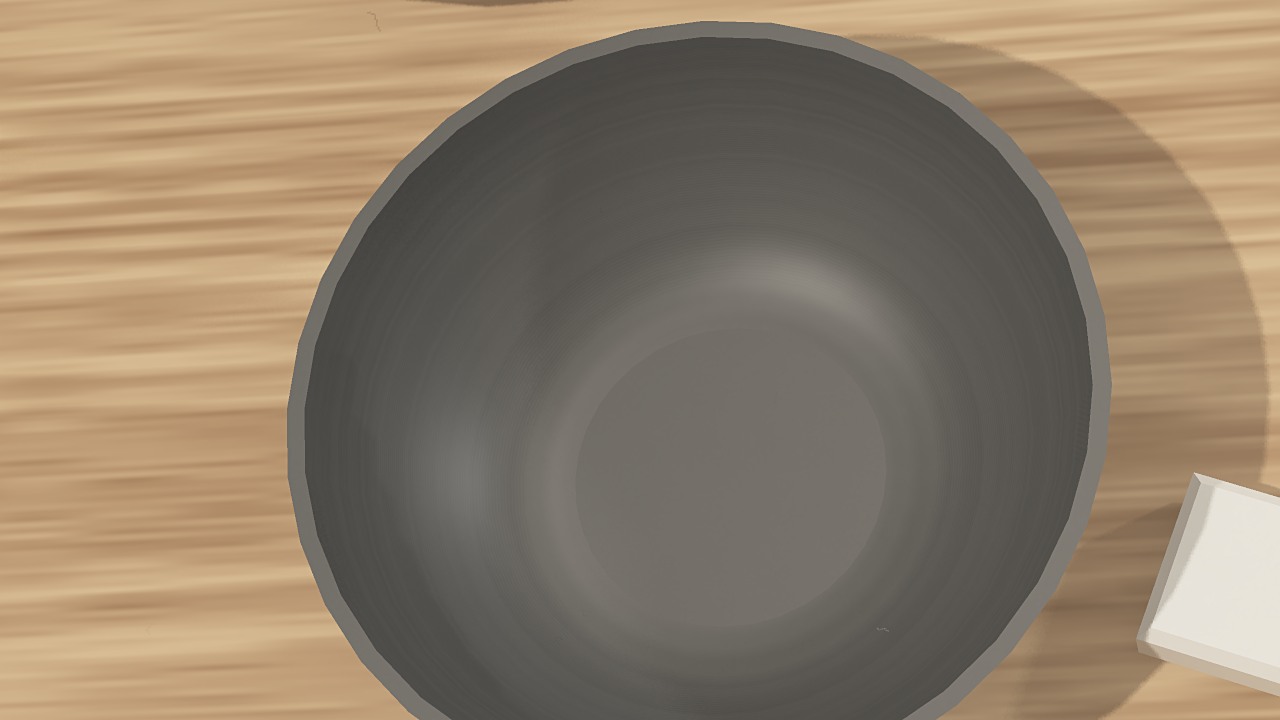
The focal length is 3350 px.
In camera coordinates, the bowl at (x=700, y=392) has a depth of fifty-eight centimetres.
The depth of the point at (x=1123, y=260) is fifty-eight centimetres.
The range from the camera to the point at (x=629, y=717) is fifty-five centimetres.
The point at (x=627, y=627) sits fifty-seven centimetres from the camera.
